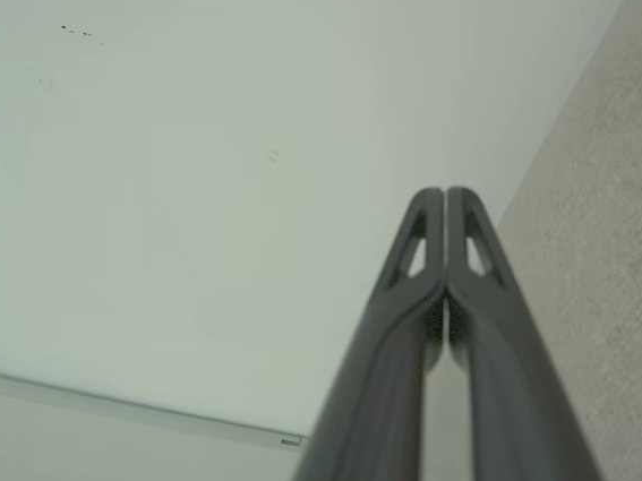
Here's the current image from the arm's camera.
**Pixel (285, 288) or pixel (16, 49): which one is farther away from the camera?**
pixel (285, 288)

**In this image, is pixel (340, 237) over 170 centimetres away from the camera?**
nope

**Identify the one closer to the camera: pixel (614, 52) or pixel (260, 128).**
pixel (614, 52)

**Need depth of pixel (332, 157) from the camera. [centimetres] Number only.**
72.9

**how far apart pixel (332, 157) and pixel (260, 128)
[centimetres] Number only.**
9.6

